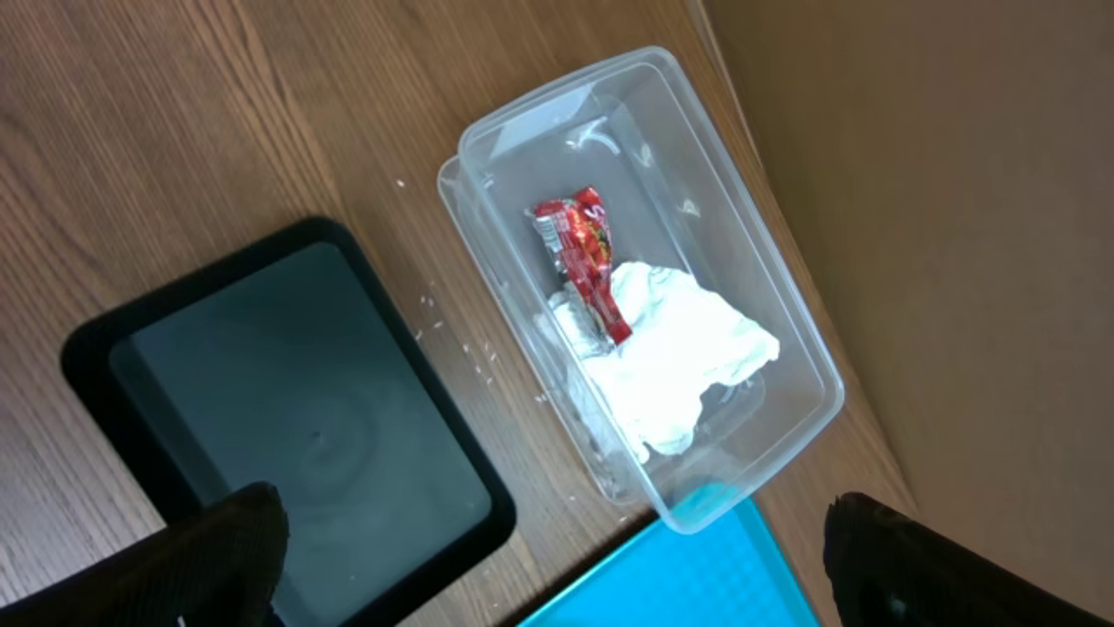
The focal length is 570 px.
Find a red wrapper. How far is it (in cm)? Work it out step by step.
Location: (570, 218)
Edge pixels: (563, 199), (608, 334)
Size in pixels = √((608 − 563)² + (334 − 199)²) = 142 px
Actual size ≈ 11.9 cm
Depth = focal length × actual size ÷ size in pixels = 570 × 11.9 ÷ 142 = 47.8 cm
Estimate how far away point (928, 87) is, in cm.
41.2
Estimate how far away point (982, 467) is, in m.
0.507
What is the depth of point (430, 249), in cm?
45.2
